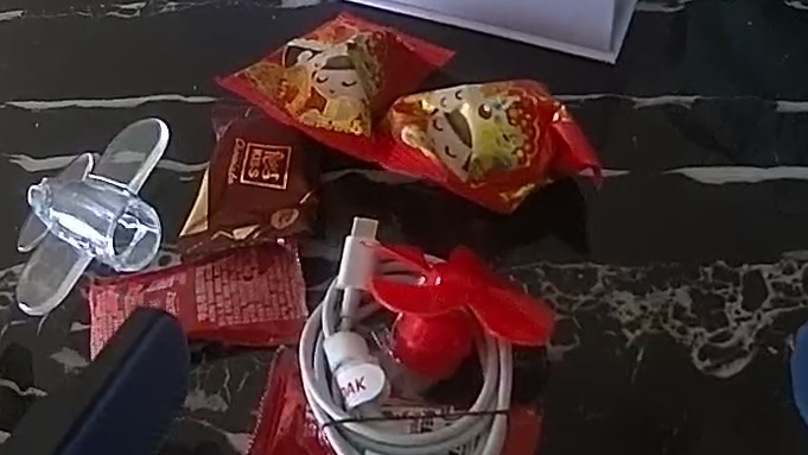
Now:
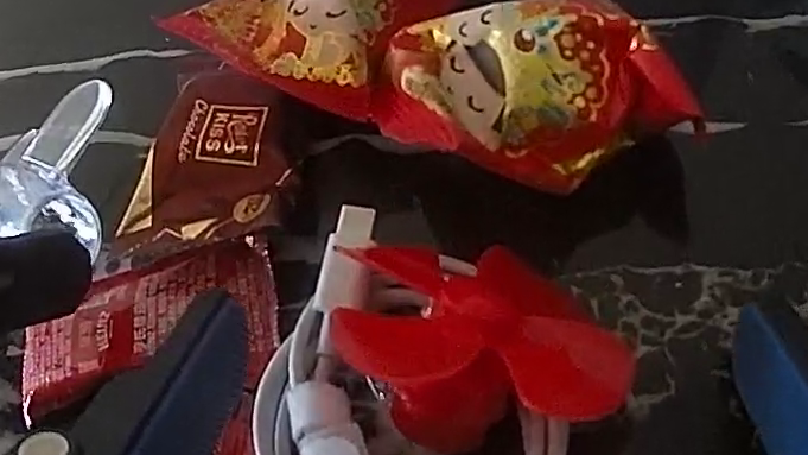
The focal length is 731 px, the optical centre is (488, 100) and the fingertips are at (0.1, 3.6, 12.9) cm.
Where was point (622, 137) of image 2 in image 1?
[545, 177]
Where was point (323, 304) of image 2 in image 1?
[344, 283]
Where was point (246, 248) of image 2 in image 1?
[279, 247]
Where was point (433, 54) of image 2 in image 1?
[422, 116]
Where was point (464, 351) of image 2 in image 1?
[449, 306]
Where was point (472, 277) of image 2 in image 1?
[446, 265]
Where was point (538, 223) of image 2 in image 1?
[487, 233]
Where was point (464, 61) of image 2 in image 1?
[443, 123]
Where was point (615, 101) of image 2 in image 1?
[542, 153]
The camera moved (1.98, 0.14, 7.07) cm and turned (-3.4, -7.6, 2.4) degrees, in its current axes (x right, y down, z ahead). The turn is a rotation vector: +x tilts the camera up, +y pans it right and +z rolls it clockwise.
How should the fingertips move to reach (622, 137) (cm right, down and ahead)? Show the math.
In image 1: (545, 177)
Lens distortion: small
Corrected for the turn = (545, 177) rotated by (3.4, 7.6, -2.4) degrees = (646, 130)
Shift in x = 646 − 622 = 24 px
Pixels from centre = 646 − 488 = 158 px
Depth = (focal length × move right − pixels from centre × move ahead) ÷ shift = (731 × 1.98 − 158 × 7.07) ÷ 24 = (1447.38 − 1117.06) ÷ 24 = 330.32 ÷ 24 = 13.8 cm
Right of the camera = (x − centre x) × depth ÷ focal length = (622 − 488) × 13.8 ÷ 731 = 2.5 cm
Down from the camera = (y − centre y) × depth ÷ focal length = (137 − 100) × 13.8 ÷ 731 = 0.7 cm
Offset = (right, down, depth) − fingertips = (2.5, 0.7, 13.8) − (0.1, 3.6, 12.9) = (2.4, -2.9, 0.9) cm
Is that point where the fingertips would close? no
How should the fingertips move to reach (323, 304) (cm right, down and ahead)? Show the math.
In image 1: (344, 283)
Lens distortion: small
Corrected for the turn = (344, 283) rotated by (3.4, 7.6, -2.4) degrees = (451, 239)
Shift in x = 451 − 323 = 128 px
Pixels from centre = 451 − 488 = -37 px
Depth = (focal length × move right − pixels from centre × move ahead) ÷ shift = (731 × 1.98 − (-37) × 7.07) ÷ 128 = (1447.38 − (-261.59)) ÷ 128 = 1708.97 ÷ 128 = 13.4 cm
Right of the camera ≈ -3.2 cm
Down from the camera ≈ 3.9 cm
Offset = (right, down, depth) − fingertips = (-3.2, 3.9, 13.4) − (0.1, 3.6, 12.9) = (-3.3, 0.3, 0.5) cm
Is that point where the fingertips would close? maybe
